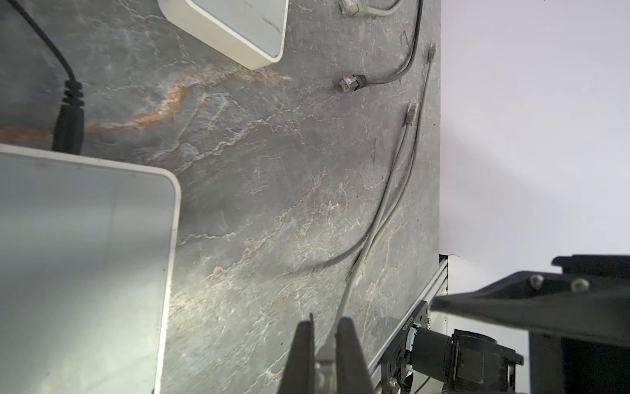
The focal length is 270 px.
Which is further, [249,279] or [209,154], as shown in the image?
[249,279]

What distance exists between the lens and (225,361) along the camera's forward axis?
0.179 meters

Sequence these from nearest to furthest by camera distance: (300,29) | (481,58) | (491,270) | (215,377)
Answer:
1. (215,377)
2. (300,29)
3. (481,58)
4. (491,270)

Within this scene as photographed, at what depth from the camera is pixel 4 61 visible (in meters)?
0.097

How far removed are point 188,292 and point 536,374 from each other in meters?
0.194

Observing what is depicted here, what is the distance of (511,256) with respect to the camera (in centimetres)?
62.5

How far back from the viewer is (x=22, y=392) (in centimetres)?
9.2

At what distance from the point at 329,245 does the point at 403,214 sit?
0.211 meters

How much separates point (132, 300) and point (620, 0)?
2.717 ft

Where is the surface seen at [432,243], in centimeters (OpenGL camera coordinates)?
(25.1, -9.2, -57.8)

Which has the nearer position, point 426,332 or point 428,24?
point 426,332

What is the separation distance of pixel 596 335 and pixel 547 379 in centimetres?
6.0

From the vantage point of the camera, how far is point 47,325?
95 mm

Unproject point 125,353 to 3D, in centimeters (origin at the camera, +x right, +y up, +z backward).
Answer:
(-7.7, -5.9, -11.4)

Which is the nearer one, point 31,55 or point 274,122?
point 31,55

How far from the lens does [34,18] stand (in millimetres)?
102

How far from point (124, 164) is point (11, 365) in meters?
0.068

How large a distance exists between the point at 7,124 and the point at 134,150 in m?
0.041

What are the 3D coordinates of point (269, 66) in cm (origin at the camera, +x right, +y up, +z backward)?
(-3.3, 9.0, -19.5)

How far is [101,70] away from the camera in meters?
0.119

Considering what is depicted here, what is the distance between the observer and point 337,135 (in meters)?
0.270

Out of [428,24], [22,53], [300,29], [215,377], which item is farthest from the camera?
[428,24]

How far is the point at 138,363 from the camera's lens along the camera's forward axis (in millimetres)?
118
